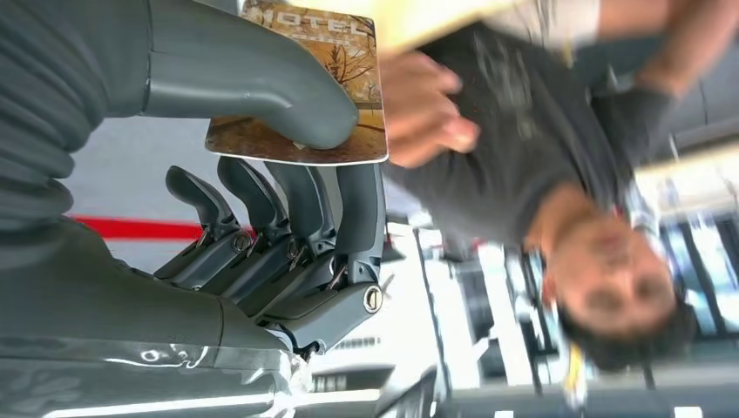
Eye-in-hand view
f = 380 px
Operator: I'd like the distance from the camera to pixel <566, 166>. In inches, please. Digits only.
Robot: 22.0
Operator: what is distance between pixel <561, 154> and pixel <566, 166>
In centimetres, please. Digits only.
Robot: 2.0
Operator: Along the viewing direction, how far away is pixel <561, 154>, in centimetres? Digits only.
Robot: 55.9
